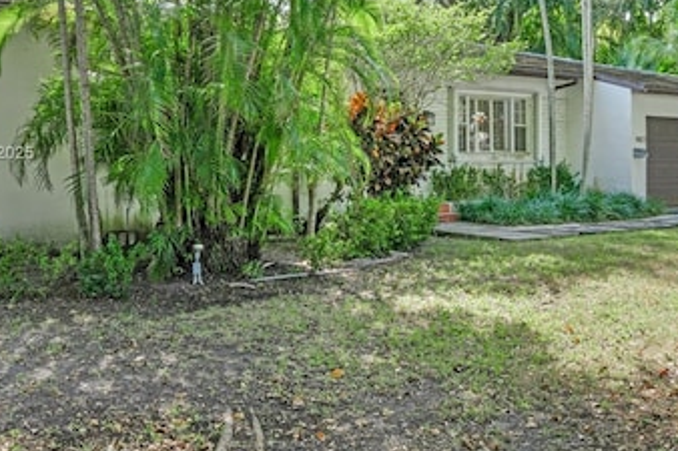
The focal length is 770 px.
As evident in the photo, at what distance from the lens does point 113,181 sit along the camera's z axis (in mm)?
7337

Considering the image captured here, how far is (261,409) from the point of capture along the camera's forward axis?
164 inches

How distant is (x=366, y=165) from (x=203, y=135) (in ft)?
7.36

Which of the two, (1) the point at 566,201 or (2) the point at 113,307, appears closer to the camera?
(2) the point at 113,307

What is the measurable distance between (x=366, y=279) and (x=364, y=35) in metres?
2.49

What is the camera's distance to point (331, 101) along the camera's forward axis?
26.4 ft

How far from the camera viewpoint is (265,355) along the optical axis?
5.19 meters

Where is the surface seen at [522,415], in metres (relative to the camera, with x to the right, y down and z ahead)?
(0.94, 0.97, 3.98)

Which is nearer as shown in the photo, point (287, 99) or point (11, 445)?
point (11, 445)

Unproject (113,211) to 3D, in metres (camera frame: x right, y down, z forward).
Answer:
(-2.76, -0.20, 9.92)

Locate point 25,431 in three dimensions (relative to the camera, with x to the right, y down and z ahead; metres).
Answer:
(-1.46, 0.96, 3.92)

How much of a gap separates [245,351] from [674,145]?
13.5 metres

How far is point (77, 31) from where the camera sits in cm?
673

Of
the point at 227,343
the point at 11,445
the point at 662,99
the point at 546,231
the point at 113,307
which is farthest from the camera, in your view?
the point at 662,99

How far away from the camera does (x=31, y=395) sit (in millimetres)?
4454

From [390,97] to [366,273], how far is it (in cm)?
414

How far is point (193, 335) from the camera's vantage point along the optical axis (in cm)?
574

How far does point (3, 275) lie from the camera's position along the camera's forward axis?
7.16 m

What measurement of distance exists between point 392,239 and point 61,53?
168 inches

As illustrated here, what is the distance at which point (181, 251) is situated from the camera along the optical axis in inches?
301

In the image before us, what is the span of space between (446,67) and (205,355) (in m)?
8.35

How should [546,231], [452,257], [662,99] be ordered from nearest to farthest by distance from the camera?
[452,257] < [546,231] < [662,99]

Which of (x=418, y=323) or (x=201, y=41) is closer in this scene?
(x=418, y=323)
